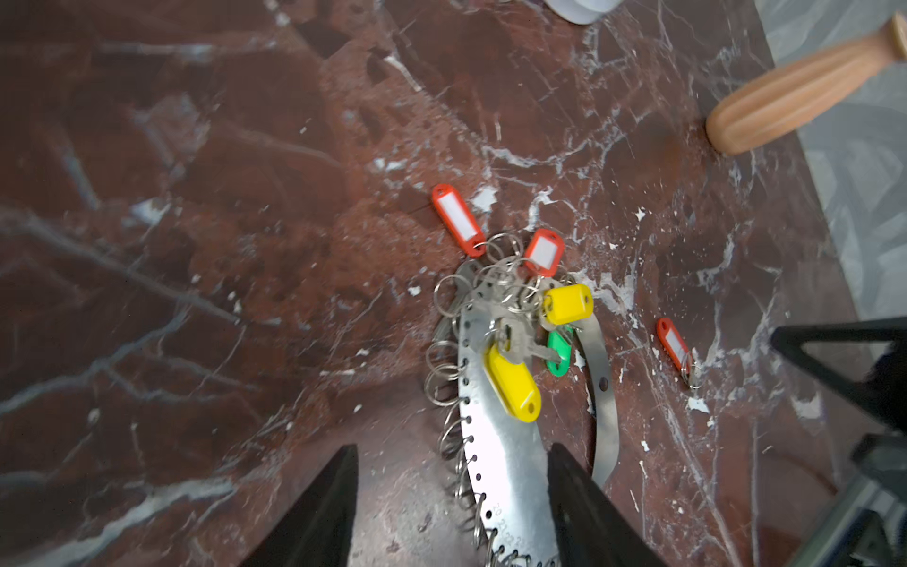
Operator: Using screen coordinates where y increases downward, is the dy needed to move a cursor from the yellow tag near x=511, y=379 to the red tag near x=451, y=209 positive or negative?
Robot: Negative
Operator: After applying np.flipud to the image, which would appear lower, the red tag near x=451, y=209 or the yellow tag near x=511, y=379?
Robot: The red tag
